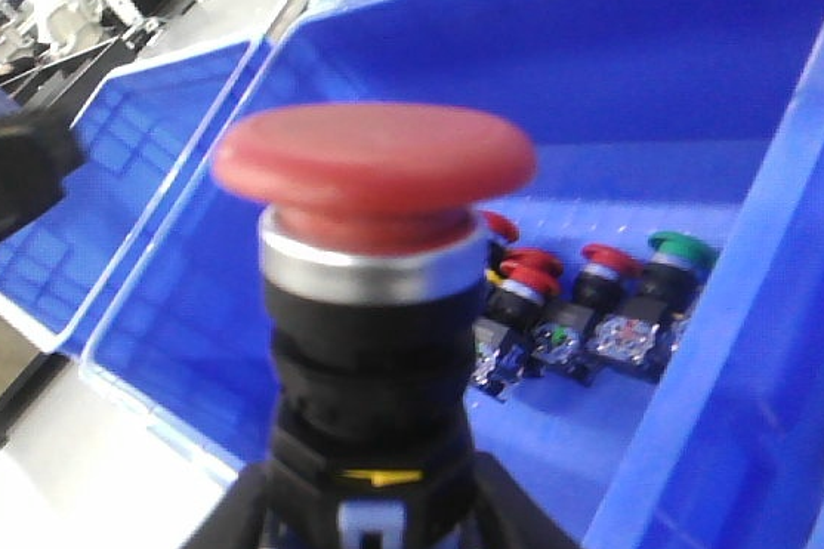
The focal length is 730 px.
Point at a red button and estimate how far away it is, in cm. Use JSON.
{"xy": [364, 178], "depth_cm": 7.5}
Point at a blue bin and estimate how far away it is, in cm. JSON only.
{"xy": [150, 122], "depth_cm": 94.8}
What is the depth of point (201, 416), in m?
0.57
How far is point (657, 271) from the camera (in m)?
0.40
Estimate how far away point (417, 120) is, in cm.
8.8
